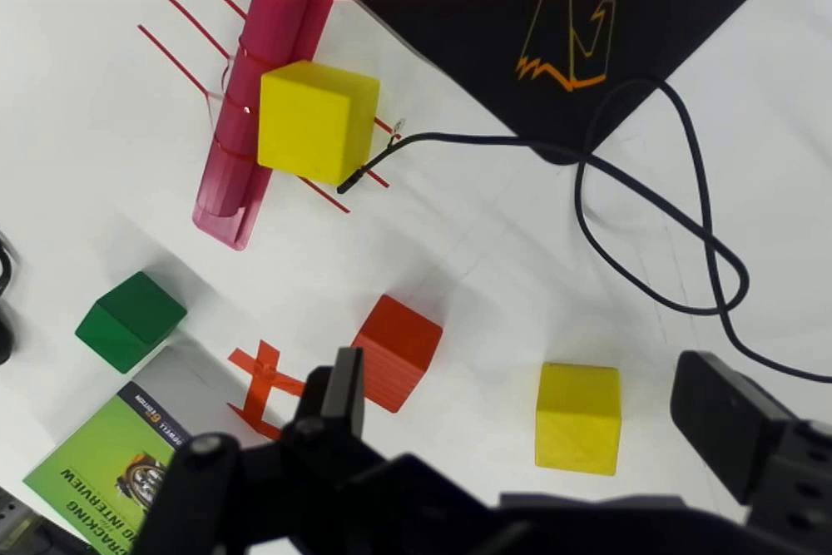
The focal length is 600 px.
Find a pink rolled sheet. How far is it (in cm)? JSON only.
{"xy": [244, 126], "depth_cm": 36.9}
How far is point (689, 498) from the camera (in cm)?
43.9
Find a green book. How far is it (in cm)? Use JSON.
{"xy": [105, 474], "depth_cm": 59.4}
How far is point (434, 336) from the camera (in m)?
0.419
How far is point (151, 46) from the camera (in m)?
0.386
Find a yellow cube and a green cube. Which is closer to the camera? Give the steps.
Yellow cube: at (579, 418), depth ≈ 36.7 cm
Green cube: at (130, 321), depth ≈ 48.0 cm
Compare the depths: 36.7 < 48.0
Closer: yellow cube
